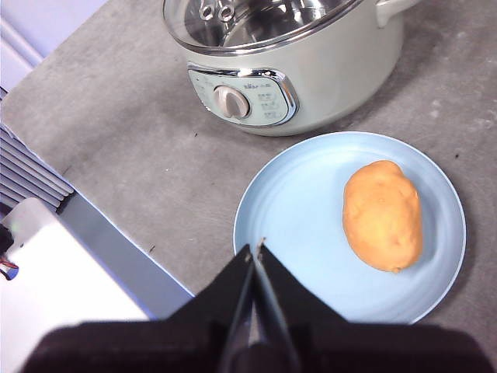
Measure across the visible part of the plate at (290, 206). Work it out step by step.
Physical size ≈ 19.7 cm
Edges: (266, 165), (454, 278)
Size in pixels = √((454 - 266)² + (278 - 165)²) = 219 px
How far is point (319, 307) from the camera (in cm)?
8.6
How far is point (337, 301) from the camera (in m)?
0.301
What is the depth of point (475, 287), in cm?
27.6
